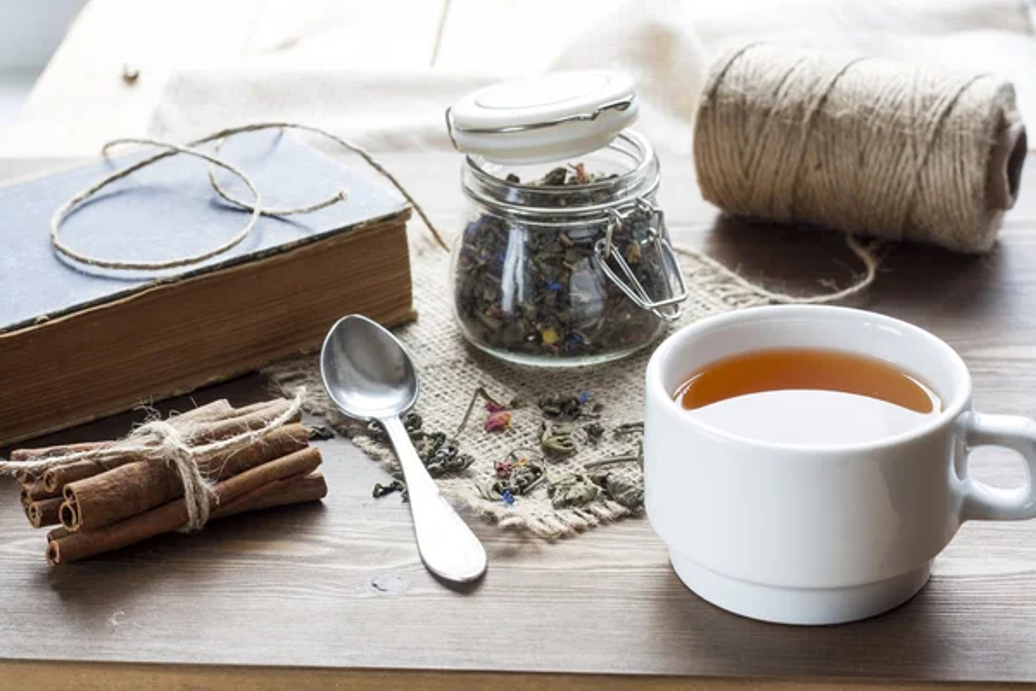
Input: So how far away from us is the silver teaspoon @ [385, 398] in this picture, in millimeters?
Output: ~699 millimeters
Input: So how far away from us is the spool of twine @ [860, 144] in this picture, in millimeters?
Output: ~789 millimeters
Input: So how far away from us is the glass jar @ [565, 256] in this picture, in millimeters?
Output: ~711 millimeters
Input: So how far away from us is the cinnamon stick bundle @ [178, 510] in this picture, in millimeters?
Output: ~632 millimeters
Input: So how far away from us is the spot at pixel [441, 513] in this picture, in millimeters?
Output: ~641 millimeters
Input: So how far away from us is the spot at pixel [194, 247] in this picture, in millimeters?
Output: ~718 millimeters
